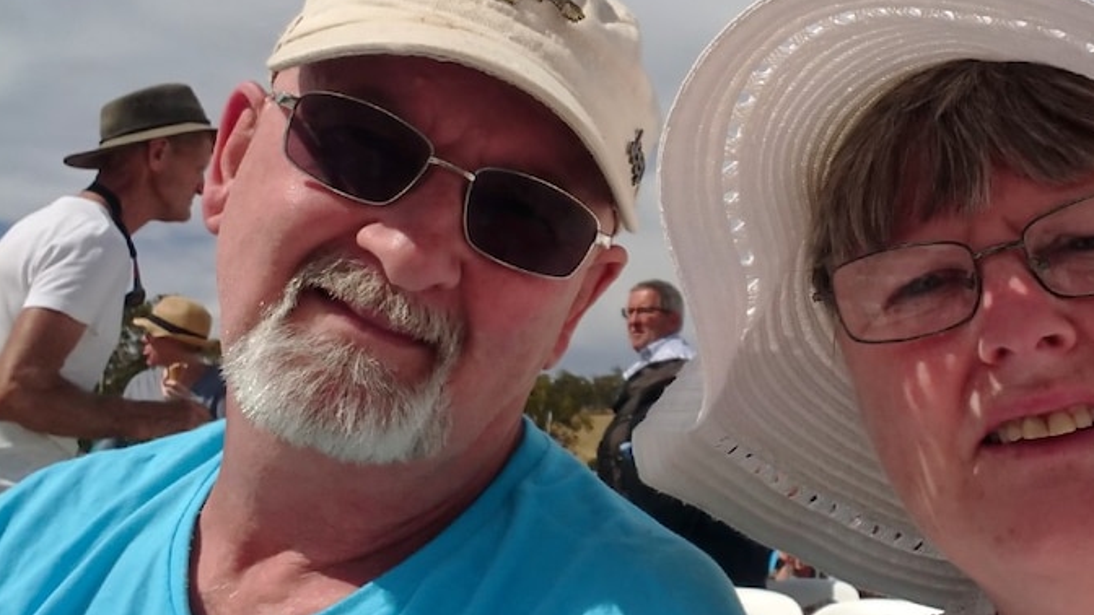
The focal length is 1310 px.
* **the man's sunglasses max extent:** 14.1 centimetres.
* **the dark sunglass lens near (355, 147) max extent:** 5.3 centimetres.
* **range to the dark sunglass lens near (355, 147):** 49.4 centimetres.
